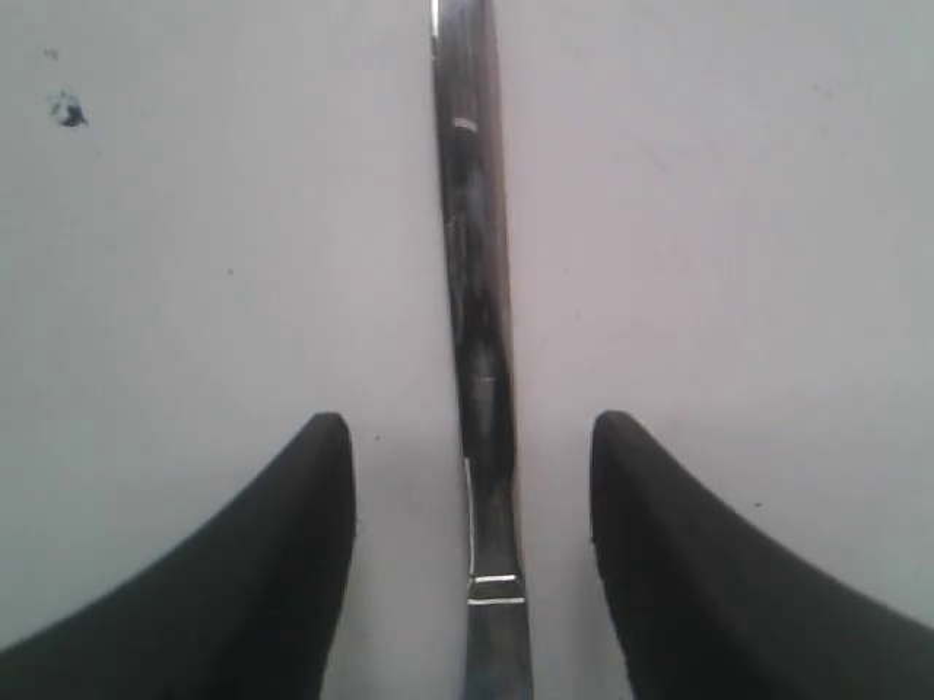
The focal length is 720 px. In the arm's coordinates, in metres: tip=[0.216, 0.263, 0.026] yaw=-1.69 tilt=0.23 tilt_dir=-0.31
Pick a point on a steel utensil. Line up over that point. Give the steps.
Steel utensil: at (475, 263)
Spot straight below the gripper: (455, 462)
Offset right in the picture ≈ 0.003 m
Offset up in the picture ≈ 0.040 m
Picture right, in the arm's axes = (cos(yaw), sin(yaw)) = (cos(-1.69), sin(-1.69)) = (-0.119, -0.993)
Picture up, in the arm's axes = (-sin(yaw), cos(yaw)) = (0.993, -0.119)
Move = offset right × picture right + offset up × picture up = 0.003 × (-0.119, -0.993) + 0.040 × (0.993, -0.119) = (0.039, -0.008) m
Goal = tip + move = (0.216, 0.263) + (0.039, -0.008) = (0.255, 0.255) m
Length of the move = √(0.039² + (-0.008)²) = 0.040 m
Lined up before moving (within 0.02 m)? 0.040 ≥ 0.02, so no
